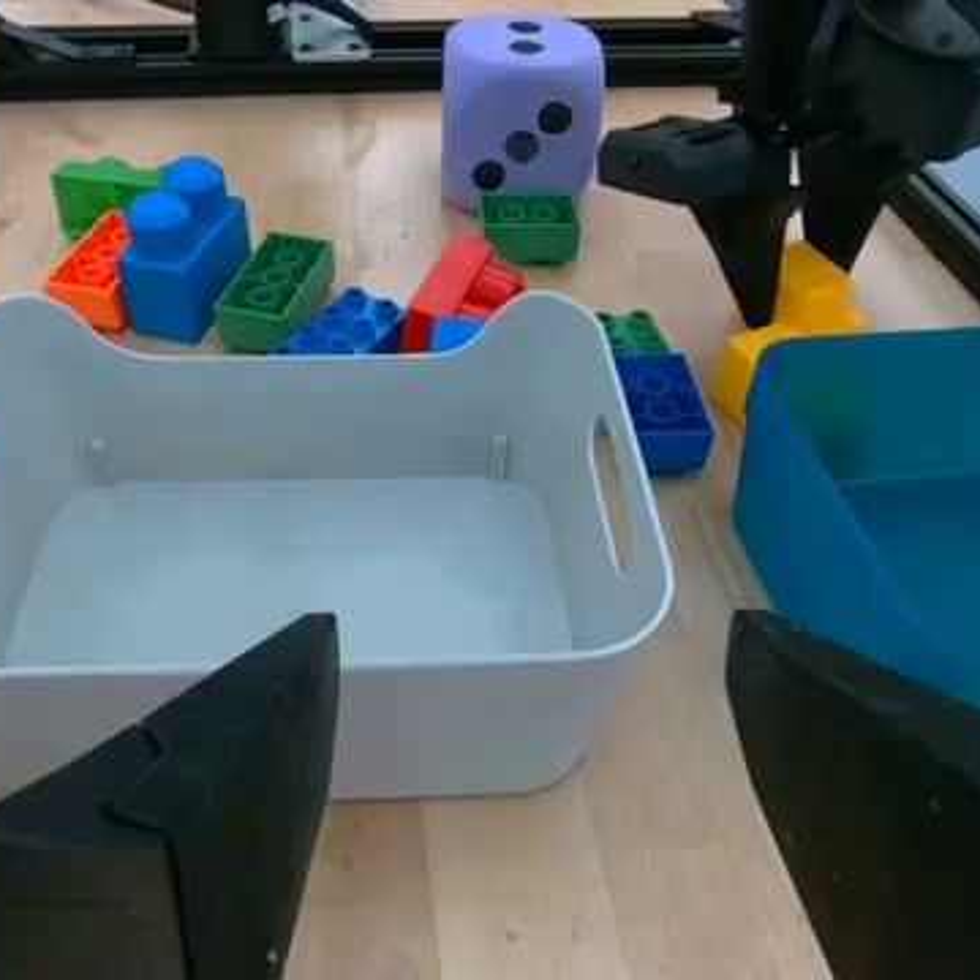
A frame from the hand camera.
**By how much should the gripper move forward to bring its tips level with the long green brick at pixel 99,186? Roughly is fine.**
350 mm.

**Up or down relative to the camera picture to get the arm pointing at the blue brick at pixel 183,257?**
Up.

**How far should you strafe to line up with the blue brick at pixel 183,257? Roughly is fine.**
Left 120 mm.

**Could you tell me the side and height adjustment to line the gripper up with the long green brick at pixel 99,186? Roughly is fine.**
Left 178 mm; up 46 mm.

**How far in front of the end effector tip, along its axis, is the purple die? Roughly is fine.**
368 mm.

**Find the distance between the blue brick at pixel 183,257 and the camera. Roughly is fine.**
367 mm.

**Is the gripper lined up with the purple die to within 50 mm? Yes or no?**
No.

